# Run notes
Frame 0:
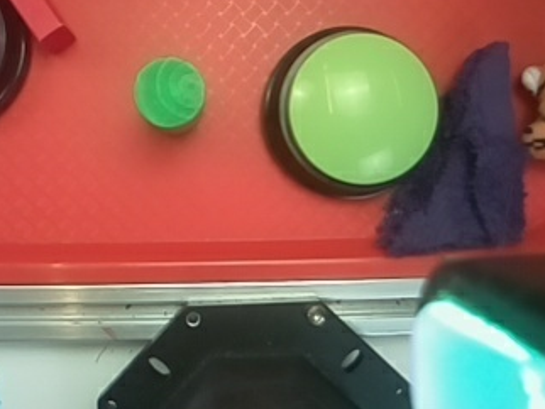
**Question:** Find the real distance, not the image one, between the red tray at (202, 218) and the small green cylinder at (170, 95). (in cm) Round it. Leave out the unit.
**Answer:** 8

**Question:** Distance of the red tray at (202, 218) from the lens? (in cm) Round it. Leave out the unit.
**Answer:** 29

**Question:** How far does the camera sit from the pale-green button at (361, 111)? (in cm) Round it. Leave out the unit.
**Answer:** 26

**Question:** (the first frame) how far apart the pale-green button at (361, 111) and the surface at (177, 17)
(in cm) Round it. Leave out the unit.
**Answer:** 11

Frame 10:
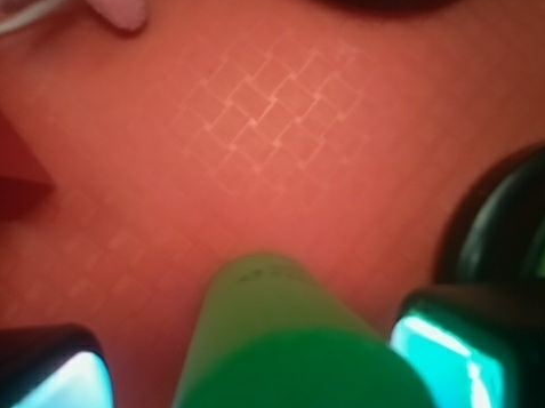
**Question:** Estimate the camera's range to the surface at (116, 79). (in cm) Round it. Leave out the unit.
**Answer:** 10

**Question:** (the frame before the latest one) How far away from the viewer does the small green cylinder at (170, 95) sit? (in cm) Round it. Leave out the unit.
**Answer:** 23

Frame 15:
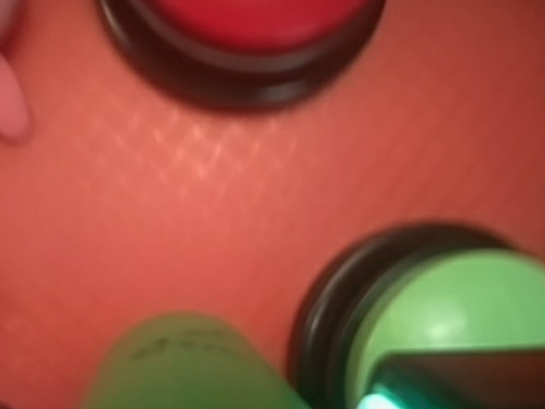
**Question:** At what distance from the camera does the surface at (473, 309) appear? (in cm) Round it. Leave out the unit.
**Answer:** 14

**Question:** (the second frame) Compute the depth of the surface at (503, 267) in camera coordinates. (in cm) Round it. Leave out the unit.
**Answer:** 9

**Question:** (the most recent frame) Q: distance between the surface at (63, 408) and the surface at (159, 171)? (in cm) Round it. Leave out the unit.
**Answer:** 8

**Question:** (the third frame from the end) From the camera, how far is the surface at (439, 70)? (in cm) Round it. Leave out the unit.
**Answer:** 30

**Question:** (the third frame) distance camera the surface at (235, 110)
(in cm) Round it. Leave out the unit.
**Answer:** 17

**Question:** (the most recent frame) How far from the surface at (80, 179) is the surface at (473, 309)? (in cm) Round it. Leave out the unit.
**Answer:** 12

